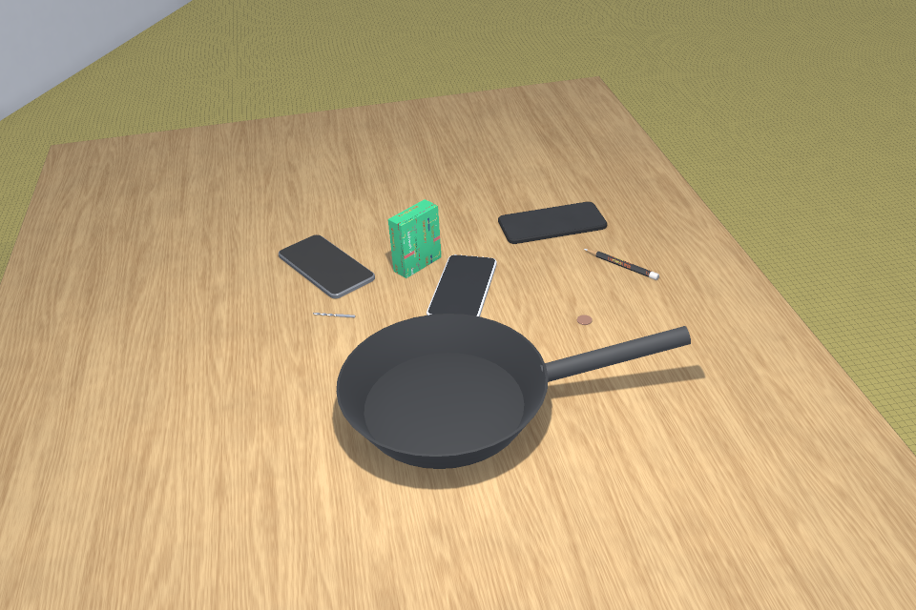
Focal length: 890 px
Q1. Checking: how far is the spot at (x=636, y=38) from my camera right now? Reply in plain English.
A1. Close to 3.84m.

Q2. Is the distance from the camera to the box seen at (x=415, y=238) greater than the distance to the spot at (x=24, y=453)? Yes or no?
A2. yes

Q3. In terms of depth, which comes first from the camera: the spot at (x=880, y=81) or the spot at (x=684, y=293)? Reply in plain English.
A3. That would be the spot at (x=684, y=293).

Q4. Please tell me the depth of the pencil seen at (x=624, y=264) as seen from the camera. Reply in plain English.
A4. Roughly 1.24m from the viewpoint.

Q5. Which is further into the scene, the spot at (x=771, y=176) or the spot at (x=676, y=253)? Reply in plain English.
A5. That would be the spot at (x=771, y=176).

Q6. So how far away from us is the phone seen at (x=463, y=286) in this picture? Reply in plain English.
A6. That's 1.21m.

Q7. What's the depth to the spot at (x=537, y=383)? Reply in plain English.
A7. About 1.02m.

